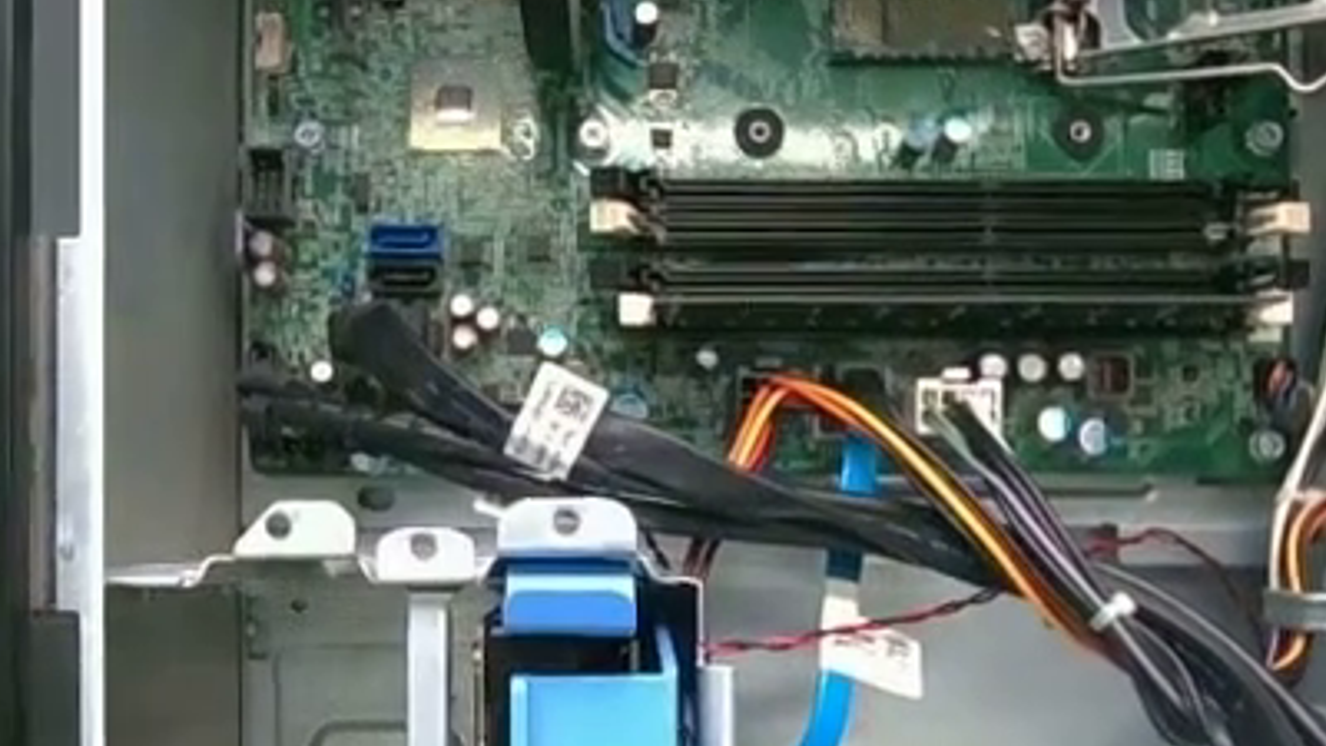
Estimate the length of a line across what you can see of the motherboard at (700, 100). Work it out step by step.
Real span ≈ 24.3 cm
Endpoints: (248, 95), (1292, 107)
Span in the image = √((1292 − 248)² + (107 − 95)²) = 1044 px
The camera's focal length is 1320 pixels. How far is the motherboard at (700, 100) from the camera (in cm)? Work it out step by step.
Depth = focal length × real span ÷ span in the image = 1320 × 24.3 ÷ 1044 = 30.7 cm
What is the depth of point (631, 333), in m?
0.30
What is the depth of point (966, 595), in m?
0.27
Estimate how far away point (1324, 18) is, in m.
0.28
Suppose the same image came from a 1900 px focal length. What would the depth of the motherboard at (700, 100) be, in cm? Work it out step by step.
Depth = focal length × real span ÷ span in the image = 1900 × 24.3 ÷ 1044 = 44.2 cm
